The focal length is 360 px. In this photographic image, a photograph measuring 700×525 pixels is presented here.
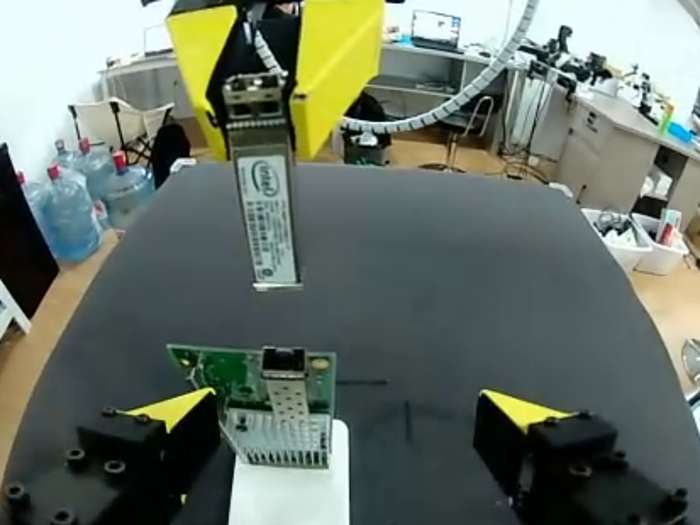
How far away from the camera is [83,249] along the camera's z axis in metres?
1.391

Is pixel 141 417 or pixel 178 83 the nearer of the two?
pixel 141 417

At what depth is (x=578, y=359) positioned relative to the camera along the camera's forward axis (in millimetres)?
299

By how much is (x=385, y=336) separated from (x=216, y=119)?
276mm

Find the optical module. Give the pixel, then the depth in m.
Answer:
(265, 200), 0.083 m

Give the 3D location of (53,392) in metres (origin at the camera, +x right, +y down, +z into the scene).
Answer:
(-0.278, 0.121, 0.231)

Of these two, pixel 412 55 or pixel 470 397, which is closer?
pixel 470 397

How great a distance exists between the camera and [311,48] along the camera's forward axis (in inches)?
2.71

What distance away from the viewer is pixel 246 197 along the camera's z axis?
82mm

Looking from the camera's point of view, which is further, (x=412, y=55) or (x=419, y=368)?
(x=412, y=55)

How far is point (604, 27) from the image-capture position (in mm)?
1907

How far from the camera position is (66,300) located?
1208 mm

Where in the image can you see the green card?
(255, 375)

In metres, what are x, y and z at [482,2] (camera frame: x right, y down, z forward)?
(1.012, -1.981, 2.045)

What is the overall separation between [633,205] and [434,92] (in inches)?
58.26

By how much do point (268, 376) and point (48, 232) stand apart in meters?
1.824

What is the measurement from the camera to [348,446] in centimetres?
23.9

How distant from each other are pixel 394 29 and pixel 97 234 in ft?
7.618

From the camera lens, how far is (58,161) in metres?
1.374
